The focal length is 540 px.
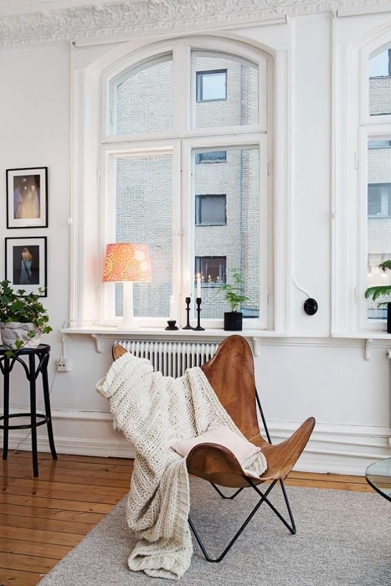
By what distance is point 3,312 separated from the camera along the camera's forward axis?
139 inches

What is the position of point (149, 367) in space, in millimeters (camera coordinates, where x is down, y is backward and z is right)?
(380, -2746, -236)

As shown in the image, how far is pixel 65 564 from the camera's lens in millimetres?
2223

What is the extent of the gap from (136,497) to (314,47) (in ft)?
9.71

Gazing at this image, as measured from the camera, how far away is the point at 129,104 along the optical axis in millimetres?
4012

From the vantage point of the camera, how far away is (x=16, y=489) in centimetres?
312

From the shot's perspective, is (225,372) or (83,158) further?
(83,158)

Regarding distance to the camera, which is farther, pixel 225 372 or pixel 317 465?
pixel 317 465

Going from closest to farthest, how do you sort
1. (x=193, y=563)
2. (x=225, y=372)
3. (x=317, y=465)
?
(x=193, y=563), (x=225, y=372), (x=317, y=465)

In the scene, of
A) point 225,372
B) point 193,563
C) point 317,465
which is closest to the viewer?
point 193,563

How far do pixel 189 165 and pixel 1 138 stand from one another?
145cm

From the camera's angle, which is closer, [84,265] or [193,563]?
[193,563]

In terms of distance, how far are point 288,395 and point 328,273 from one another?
33.2 inches

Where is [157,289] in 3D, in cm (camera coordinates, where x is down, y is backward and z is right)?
(-3, -392, -27)

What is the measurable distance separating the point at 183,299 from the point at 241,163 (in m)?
1.04

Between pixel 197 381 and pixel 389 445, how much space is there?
138cm

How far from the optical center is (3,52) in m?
4.06

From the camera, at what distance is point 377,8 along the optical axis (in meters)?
3.41

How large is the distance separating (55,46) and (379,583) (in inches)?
153

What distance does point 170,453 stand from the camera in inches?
96.7

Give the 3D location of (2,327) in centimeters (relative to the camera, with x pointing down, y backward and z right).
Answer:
(23, -353, -127)

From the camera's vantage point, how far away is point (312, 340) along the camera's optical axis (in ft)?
11.4

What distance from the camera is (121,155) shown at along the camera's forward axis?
401 cm
